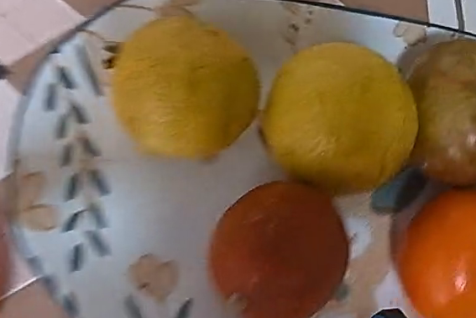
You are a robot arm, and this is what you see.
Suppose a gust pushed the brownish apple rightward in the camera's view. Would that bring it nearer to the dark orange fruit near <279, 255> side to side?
no
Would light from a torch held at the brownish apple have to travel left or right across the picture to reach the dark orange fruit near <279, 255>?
left
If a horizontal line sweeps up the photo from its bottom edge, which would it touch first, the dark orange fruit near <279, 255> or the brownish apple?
the dark orange fruit
